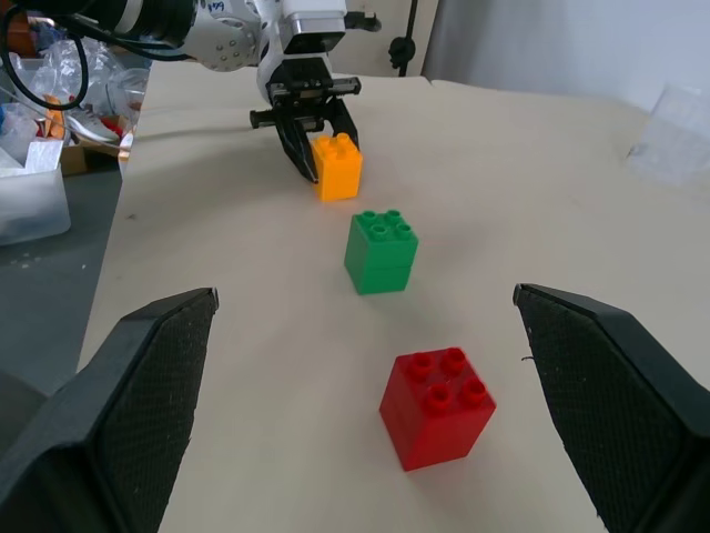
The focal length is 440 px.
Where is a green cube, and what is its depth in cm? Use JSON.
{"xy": [379, 250], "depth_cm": 24.8}
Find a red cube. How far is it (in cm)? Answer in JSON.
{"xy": [435, 405], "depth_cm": 15.5}
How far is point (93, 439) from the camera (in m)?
0.05
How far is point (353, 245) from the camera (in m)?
0.27
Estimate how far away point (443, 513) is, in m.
0.17
